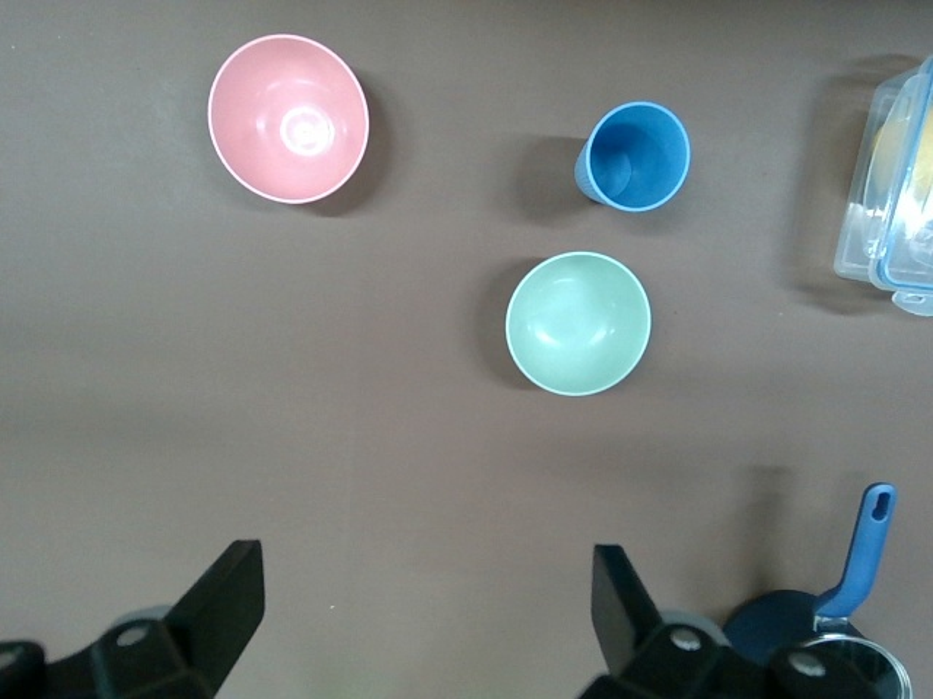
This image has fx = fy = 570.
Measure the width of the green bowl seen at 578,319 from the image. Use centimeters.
About 13 centimeters.
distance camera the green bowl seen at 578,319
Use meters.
I'd estimate 0.57 meters.
